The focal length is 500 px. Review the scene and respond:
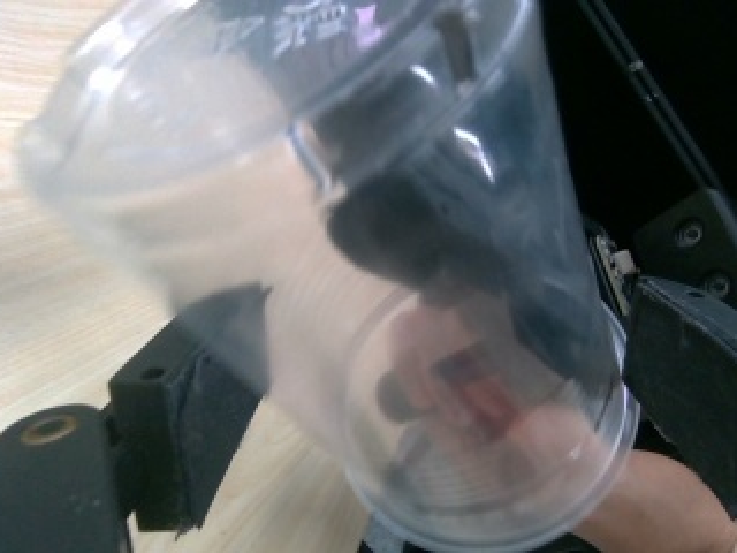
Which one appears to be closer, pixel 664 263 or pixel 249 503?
pixel 664 263

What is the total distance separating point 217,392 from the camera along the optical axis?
81 mm

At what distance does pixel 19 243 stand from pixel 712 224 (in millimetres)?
253

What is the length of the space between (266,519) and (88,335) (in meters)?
0.11

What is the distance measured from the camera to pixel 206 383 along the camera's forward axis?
7.7 centimetres

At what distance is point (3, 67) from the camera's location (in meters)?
0.25

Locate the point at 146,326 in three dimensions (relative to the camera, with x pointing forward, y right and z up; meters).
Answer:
(0.231, -0.099, -0.022)

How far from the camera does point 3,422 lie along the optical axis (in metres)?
0.17

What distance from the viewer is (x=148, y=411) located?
68mm

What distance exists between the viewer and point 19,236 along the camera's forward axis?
0.679ft

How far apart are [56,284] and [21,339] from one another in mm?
30

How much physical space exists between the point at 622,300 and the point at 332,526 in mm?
178

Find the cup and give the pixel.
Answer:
(371,231)

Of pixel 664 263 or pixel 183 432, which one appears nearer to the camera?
pixel 183 432

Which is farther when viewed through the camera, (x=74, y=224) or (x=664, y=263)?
(x=74, y=224)

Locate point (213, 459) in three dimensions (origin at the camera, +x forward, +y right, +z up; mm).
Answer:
(80, -24, -29)

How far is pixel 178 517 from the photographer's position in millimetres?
72

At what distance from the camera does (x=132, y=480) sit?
70 millimetres
